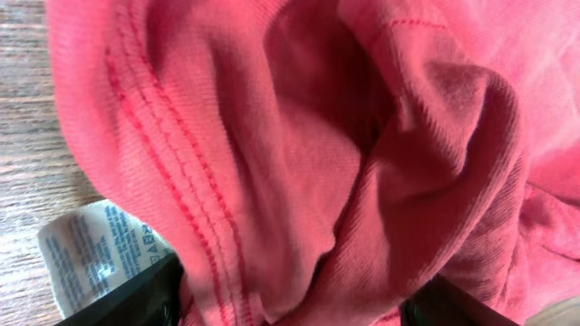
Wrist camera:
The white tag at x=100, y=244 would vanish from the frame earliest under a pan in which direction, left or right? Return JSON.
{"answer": "right"}
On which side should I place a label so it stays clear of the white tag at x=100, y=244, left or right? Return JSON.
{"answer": "right"}
